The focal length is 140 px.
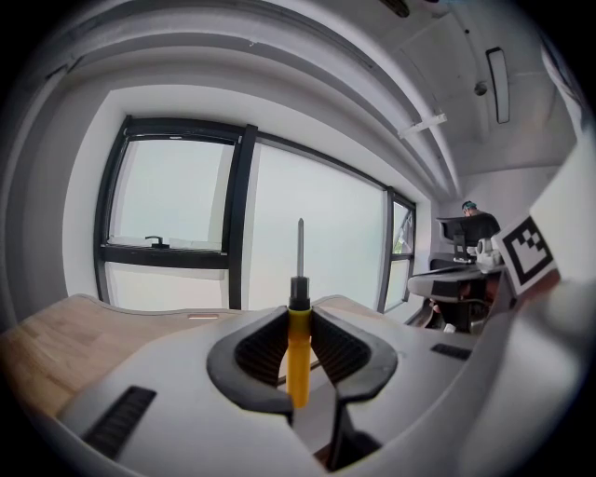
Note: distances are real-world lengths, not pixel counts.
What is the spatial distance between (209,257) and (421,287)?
2.932 ft

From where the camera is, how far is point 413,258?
1.89 metres

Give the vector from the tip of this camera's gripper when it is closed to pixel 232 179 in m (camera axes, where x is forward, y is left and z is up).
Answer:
(0.649, 0.394, 0.405)

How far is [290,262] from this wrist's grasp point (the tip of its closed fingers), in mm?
947

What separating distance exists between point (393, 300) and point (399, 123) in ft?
7.16

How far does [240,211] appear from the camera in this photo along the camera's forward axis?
0.78m

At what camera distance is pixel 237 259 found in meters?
0.78

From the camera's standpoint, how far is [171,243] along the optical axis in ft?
2.26

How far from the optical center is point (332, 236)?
1.22m

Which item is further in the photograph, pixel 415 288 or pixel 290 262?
pixel 290 262

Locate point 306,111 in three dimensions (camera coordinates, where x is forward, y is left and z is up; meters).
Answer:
(0.675, -0.058, 0.765)

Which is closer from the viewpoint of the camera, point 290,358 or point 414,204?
point 290,358

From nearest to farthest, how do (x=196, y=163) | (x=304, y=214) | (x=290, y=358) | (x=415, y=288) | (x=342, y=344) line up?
(x=342, y=344) → (x=290, y=358) → (x=415, y=288) → (x=196, y=163) → (x=304, y=214)

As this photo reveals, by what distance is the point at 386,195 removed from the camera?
61.90 inches

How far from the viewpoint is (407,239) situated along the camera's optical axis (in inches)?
77.32

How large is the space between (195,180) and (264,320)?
99.0cm

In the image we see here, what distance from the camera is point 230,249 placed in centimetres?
76.5

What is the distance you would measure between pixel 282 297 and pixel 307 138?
47.67 inches

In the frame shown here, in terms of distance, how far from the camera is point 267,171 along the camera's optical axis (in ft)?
3.11

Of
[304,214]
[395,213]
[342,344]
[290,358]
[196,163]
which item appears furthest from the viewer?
[395,213]

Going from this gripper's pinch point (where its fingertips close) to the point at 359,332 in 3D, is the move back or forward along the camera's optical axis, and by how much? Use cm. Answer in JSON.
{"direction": "back", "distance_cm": 5.0}

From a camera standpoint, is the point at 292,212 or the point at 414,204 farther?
the point at 414,204

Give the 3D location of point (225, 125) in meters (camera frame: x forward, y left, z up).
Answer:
(0.730, 0.477, 0.757)

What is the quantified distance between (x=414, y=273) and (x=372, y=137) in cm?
207.5

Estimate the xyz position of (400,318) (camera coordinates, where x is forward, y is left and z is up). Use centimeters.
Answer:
(150.1, -140.7, -108.6)

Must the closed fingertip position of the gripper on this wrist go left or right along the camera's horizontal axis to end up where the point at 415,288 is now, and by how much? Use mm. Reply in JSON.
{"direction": "right", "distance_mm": 151}

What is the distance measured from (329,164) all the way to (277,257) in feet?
3.01
